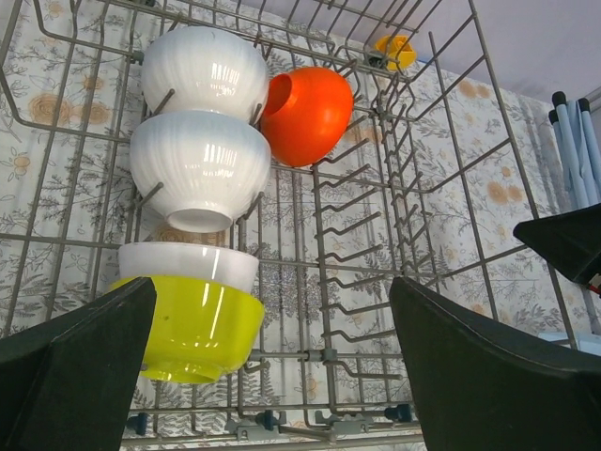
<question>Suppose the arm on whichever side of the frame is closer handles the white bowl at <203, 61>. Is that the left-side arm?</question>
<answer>yes</answer>
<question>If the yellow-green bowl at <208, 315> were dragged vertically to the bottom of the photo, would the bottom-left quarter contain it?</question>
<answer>yes</answer>
